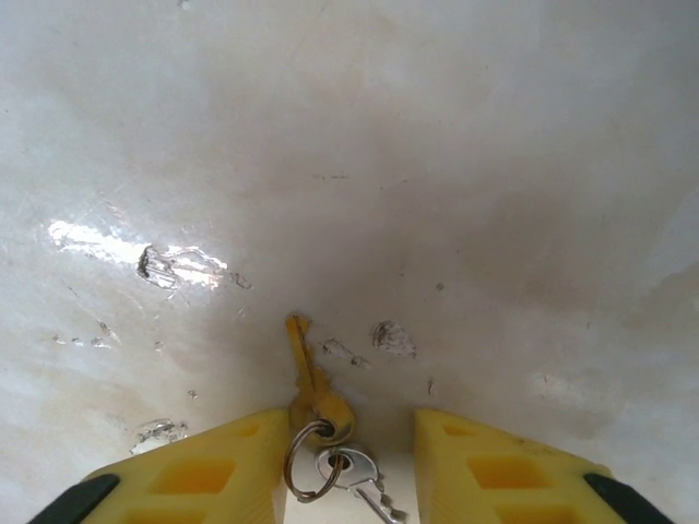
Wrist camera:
Operator: Depth of the silver key seen at 357,474 from the viewer in cm?
Robot: Around 9.6 cm.
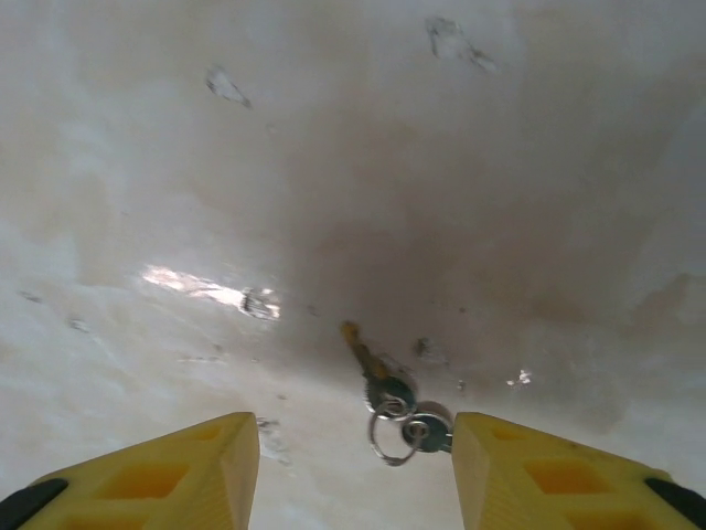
Operator: Depth of the tabletop seen at 166,166 from the viewer in cm?
Robot: Around 10.8 cm.
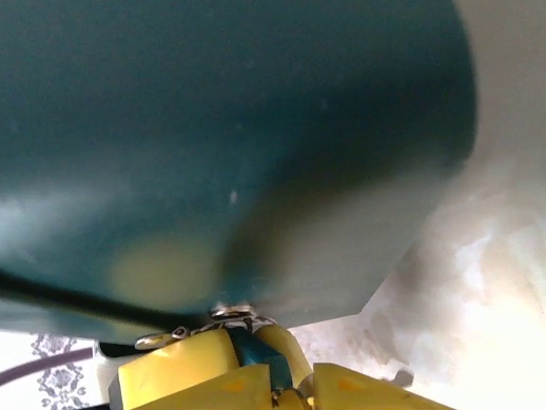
Operator: Depth of the tiny teal padlock seen at 257,355 from the viewer in cm?
Robot: Around 9.8 cm.
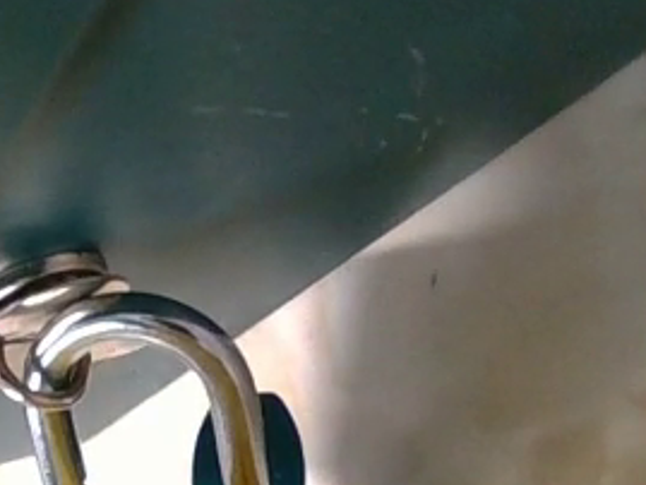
Operator: Depth of the shackle seen at 186,327 from the viewer in cm?
Robot: Around 8.4 cm.
